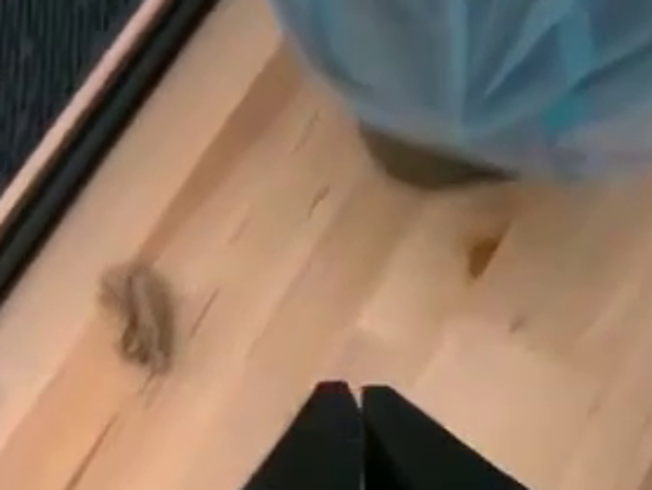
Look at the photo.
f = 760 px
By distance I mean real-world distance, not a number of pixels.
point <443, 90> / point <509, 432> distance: 20 centimetres.
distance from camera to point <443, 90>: 27 centimetres.
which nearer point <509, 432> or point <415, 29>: Point <415, 29>.
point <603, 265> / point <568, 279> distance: 2 centimetres.
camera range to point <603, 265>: 42 centimetres.
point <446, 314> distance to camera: 42 centimetres.
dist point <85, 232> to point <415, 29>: 28 centimetres.
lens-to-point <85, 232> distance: 45 centimetres.
